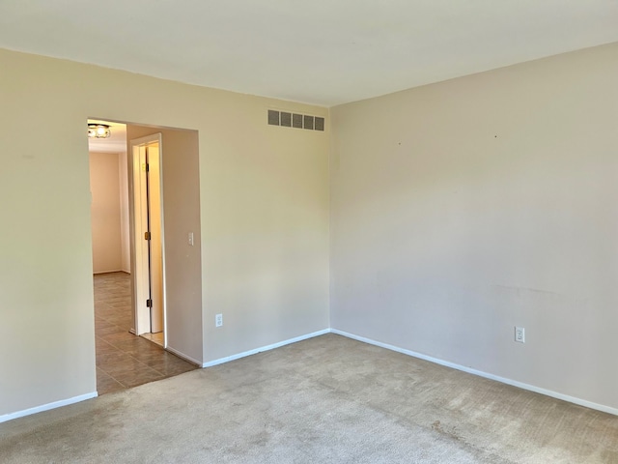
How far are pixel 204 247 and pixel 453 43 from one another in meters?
2.46

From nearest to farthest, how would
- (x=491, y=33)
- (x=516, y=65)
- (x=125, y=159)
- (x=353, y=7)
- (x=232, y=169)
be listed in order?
(x=353, y=7)
(x=491, y=33)
(x=516, y=65)
(x=232, y=169)
(x=125, y=159)

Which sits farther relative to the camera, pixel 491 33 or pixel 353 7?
pixel 491 33

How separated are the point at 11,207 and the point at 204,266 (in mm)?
1485

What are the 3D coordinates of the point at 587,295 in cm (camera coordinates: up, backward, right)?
(-43, -306, 190)

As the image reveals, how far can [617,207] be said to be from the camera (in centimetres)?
291

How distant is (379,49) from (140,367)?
320 cm

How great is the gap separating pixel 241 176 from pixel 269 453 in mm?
2371

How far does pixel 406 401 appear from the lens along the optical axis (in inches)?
125

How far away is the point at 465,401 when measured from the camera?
3.17 m

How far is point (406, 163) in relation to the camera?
4.09m

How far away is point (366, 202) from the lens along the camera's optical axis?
4.45 m

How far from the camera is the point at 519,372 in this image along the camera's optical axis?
3.43 metres

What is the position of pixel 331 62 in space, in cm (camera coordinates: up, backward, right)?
(120, -318, 16)

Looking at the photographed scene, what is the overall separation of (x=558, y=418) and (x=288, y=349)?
232 cm

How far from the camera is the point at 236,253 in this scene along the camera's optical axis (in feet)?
13.4

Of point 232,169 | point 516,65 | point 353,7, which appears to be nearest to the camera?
point 353,7

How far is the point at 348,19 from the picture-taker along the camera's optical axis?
243cm

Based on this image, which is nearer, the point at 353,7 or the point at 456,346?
the point at 353,7

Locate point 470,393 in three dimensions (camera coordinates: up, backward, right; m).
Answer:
(-1.19, -3.30, 1.19)

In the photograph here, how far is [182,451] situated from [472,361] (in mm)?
2372

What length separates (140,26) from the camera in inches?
97.5
